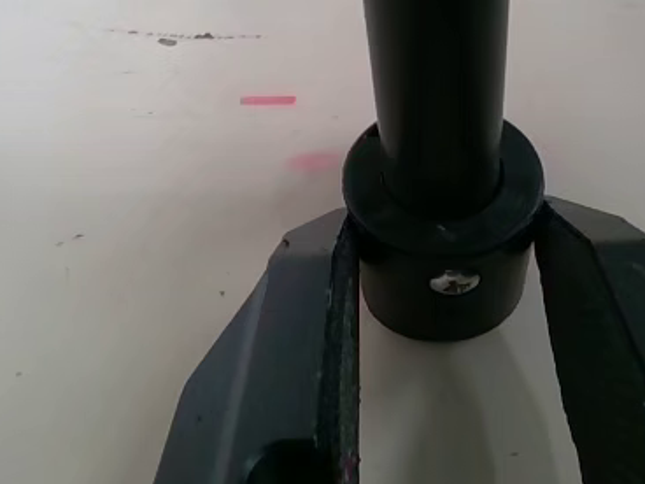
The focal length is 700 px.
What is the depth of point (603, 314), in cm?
7.2
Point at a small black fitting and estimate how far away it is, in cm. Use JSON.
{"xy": [440, 279], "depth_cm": 9.0}
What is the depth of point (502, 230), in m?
0.088
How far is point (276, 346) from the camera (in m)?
0.066
